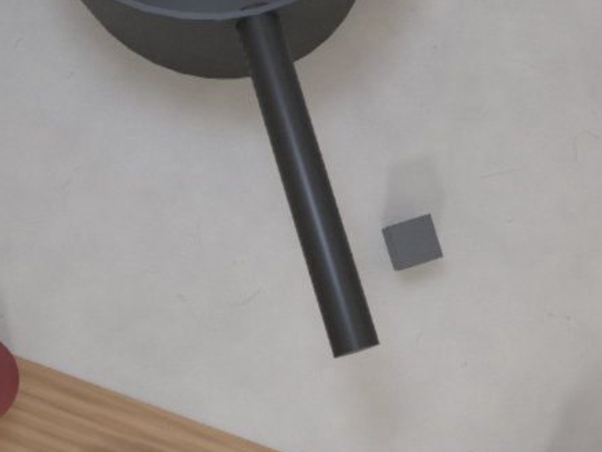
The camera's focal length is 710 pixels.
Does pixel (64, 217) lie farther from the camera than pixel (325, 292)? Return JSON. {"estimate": true}
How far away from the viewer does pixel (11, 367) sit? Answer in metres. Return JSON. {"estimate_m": 0.439}
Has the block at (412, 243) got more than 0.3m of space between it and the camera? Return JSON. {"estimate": true}
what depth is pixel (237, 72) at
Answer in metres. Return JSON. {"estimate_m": 0.448}
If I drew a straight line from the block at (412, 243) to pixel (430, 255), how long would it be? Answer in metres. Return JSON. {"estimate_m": 0.014}
